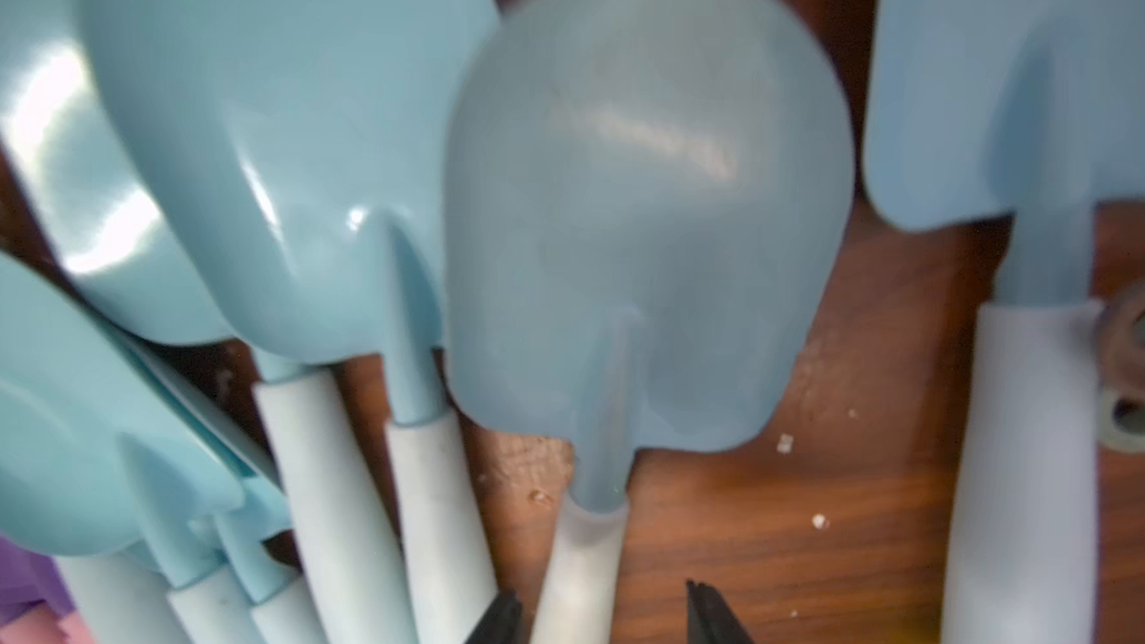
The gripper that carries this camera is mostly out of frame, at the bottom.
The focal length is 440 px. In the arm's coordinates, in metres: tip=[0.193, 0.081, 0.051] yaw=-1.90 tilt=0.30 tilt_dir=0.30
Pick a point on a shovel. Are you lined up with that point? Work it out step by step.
Shovel: pixel (650, 167)
Where the gripper would land: (594, 551)
Gap right in the picture ≈ 0.012 m
Gap up in the picture ≈ 0.085 m
Picture right, in the arm's axes = (cos(yaw), sin(yaw)) = (cos(-1.90), sin(-1.90)) = (-0.323, -0.946)
Picture up, in the arm's axes = (-sin(yaw), cos(yaw)) = (0.946, -0.323)
Move = gap right × picture right + gap up × picture up = 0.012 × (-0.323, -0.946) + 0.085 × (0.946, -0.323) = (0.077, -0.039) m
Target = tip + move = (0.193, 0.081) + (0.077, -0.039) = (0.270, 0.042) m
Distance to move = √(0.077² + (-0.039)²) = 0.086 m
Lined up (within 0.02 m)? 0.086 ≥ 0.02, so no
